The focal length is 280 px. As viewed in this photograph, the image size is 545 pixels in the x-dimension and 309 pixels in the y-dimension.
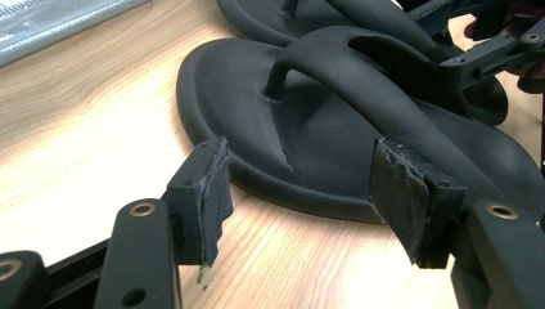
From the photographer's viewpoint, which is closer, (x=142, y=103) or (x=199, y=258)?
(x=199, y=258)

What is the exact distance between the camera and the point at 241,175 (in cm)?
14.8

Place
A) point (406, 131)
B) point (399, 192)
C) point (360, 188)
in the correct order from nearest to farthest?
point (399, 192) → point (406, 131) → point (360, 188)

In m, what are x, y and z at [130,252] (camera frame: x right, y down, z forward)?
(-0.029, 0.020, 0.056)

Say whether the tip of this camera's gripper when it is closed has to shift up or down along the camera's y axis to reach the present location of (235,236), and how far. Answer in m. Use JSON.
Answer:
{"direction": "down", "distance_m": 0.035}

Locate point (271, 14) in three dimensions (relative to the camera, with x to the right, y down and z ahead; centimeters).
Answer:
(-0.1, -10.8, 21.6)

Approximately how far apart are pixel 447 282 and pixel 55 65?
0.27 meters

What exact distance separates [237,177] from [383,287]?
10.7 cm

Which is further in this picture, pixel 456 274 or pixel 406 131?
pixel 406 131

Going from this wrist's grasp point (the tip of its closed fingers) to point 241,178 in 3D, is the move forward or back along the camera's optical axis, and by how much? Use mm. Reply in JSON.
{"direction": "forward", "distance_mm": 35}

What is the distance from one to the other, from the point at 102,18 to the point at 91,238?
5.38 inches

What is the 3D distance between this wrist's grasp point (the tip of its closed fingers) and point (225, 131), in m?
0.05

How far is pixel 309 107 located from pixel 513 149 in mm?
160

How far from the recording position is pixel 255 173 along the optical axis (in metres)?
0.15

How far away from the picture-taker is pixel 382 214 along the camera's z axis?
0.321 ft

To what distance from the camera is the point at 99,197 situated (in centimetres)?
13.2

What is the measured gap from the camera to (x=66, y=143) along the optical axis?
0.14 meters

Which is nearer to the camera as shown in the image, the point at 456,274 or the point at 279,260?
the point at 456,274

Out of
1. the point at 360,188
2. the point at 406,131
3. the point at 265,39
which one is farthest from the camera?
the point at 265,39

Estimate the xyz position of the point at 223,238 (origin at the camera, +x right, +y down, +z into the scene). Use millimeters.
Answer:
(-25, 43, 143)

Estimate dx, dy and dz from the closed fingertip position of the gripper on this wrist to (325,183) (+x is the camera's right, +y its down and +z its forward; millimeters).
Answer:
(20, 8, 41)

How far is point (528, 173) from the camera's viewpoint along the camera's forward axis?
199 millimetres

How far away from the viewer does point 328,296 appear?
0.485ft

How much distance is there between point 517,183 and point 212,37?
0.789ft

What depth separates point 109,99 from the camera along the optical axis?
0.513ft

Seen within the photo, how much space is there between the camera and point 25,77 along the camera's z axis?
0.479ft

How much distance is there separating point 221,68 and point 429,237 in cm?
13.8
